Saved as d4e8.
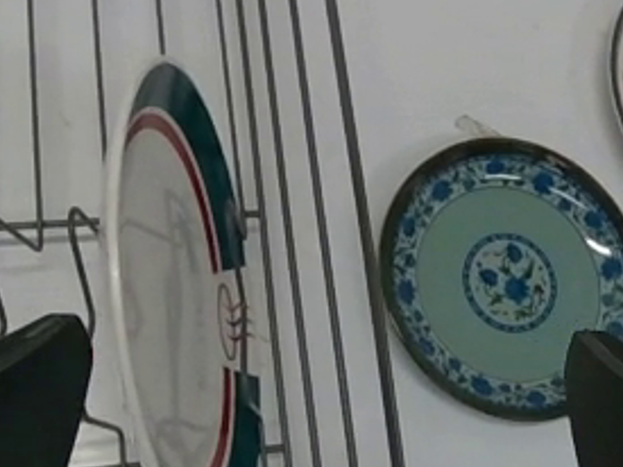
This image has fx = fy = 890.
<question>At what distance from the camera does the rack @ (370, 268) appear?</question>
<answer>44.9 cm</answer>
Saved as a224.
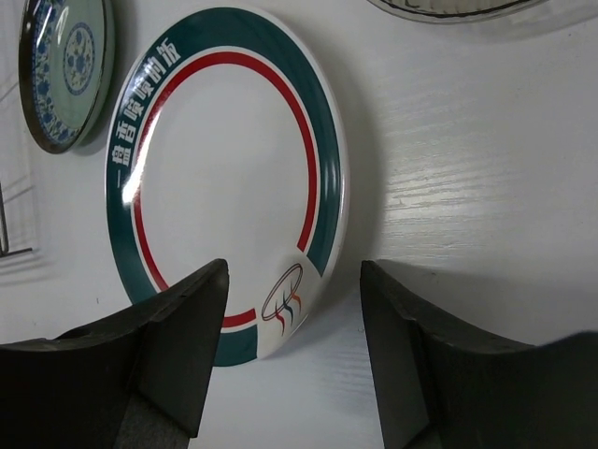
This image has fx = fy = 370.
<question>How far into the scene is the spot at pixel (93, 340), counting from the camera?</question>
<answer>6.9 cm</answer>
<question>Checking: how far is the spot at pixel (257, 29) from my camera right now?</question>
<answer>16.2 cm</answer>
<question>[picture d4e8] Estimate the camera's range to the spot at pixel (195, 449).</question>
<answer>33.4 cm</answer>
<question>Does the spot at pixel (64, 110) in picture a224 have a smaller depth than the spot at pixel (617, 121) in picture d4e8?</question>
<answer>yes</answer>
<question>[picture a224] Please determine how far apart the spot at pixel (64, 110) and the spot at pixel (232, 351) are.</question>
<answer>25.4 cm</answer>
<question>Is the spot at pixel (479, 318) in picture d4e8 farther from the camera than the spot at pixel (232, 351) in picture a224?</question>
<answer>yes</answer>
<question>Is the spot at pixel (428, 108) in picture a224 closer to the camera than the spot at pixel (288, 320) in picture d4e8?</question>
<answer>yes</answer>
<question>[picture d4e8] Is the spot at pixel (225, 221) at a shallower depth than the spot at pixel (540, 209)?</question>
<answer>yes</answer>
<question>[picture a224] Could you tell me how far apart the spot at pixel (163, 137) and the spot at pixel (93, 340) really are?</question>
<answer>17.8 cm</answer>
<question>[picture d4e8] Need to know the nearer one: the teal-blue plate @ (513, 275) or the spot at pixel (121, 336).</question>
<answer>the spot at pixel (121, 336)</answer>
